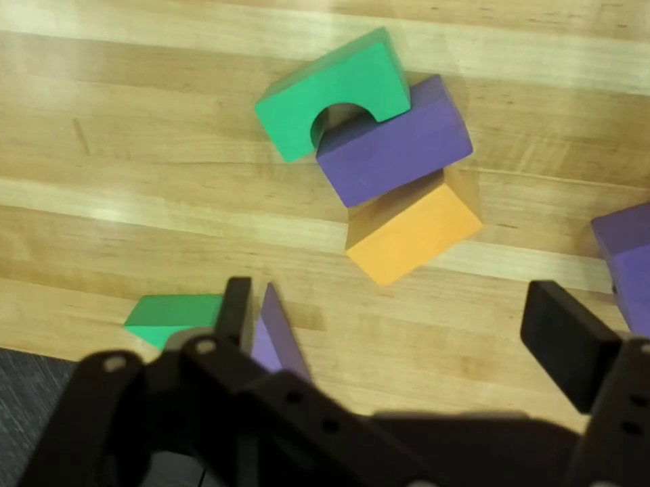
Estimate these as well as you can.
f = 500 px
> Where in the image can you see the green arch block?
(332, 91)
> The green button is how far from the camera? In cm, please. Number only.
no green button visible
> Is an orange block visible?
yes
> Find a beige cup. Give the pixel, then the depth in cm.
no beige cup visible
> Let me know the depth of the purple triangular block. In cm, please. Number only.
37.0
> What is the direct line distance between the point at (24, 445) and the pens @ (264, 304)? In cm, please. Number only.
not found
